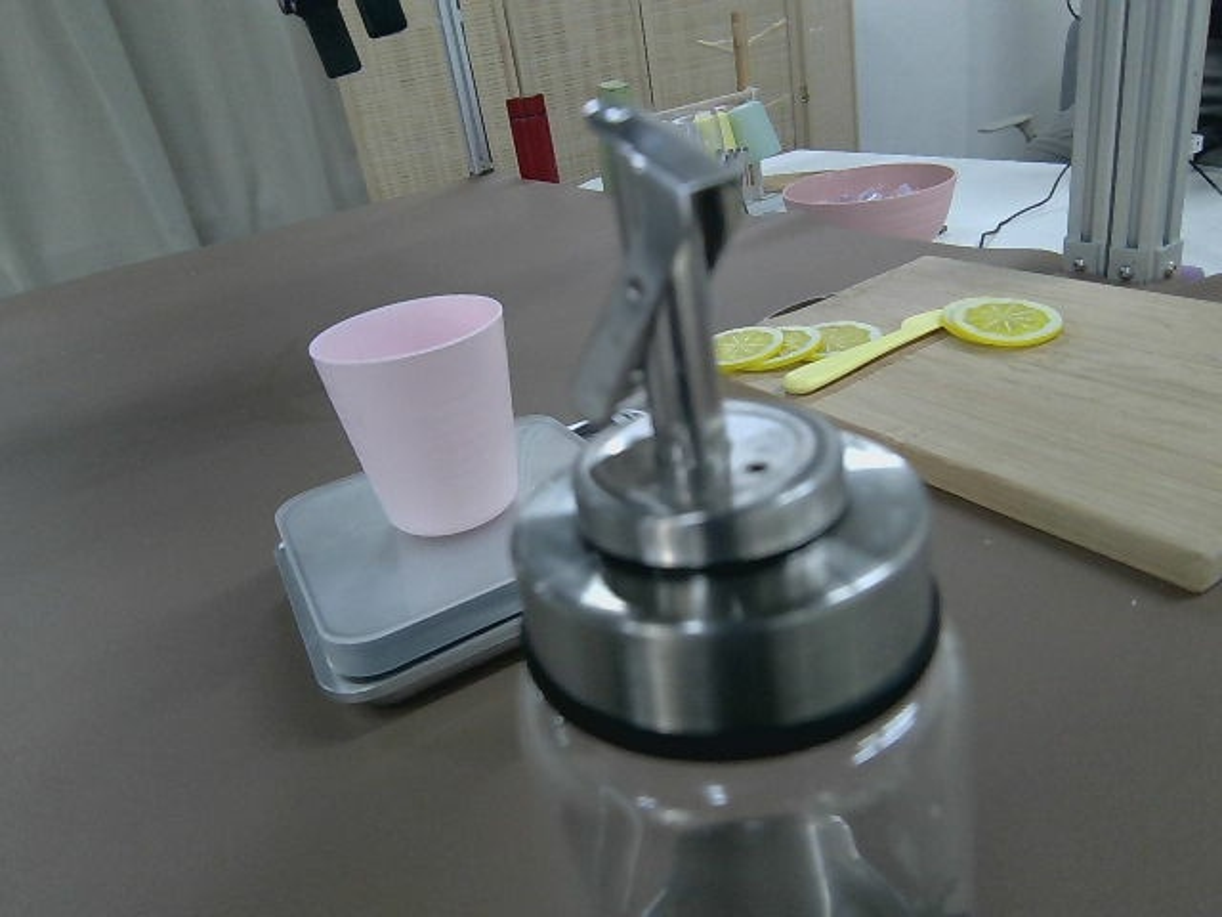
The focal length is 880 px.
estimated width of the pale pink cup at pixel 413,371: 6.5 centimetres
